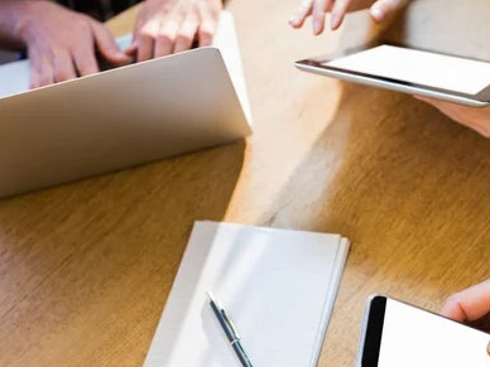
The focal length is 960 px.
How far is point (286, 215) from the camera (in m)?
0.992
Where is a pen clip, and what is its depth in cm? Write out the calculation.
Location: (224, 315)
Edge pixels: (209, 291), (239, 339)
Size in pixels = sqrt((239 - 209)^2 + (339 - 291)^2) = 57 px
Real size: about 5.4 cm
Depth = focal length * real size / size in pixels = 960 * 5.4 / 57 = 90.9 cm
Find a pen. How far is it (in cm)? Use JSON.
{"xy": [238, 346], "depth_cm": 90.6}
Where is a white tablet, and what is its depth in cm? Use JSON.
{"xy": [414, 73], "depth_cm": 96.8}
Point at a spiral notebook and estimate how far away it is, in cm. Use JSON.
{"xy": [265, 326], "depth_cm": 92.1}
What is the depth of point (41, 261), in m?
0.987
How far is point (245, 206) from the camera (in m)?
1.002
